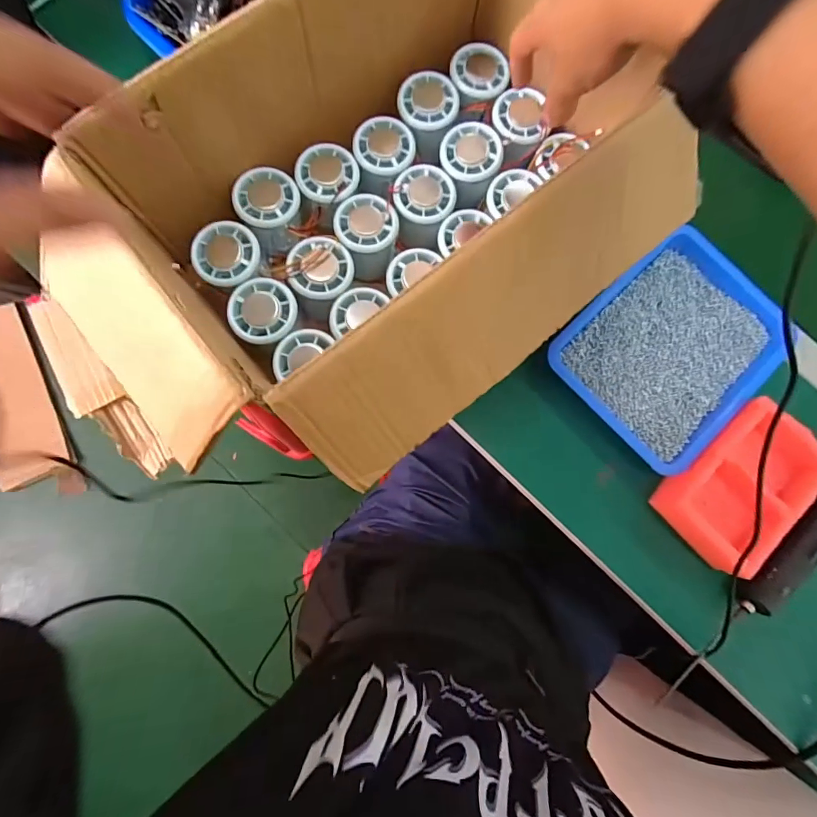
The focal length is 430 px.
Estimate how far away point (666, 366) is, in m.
0.421
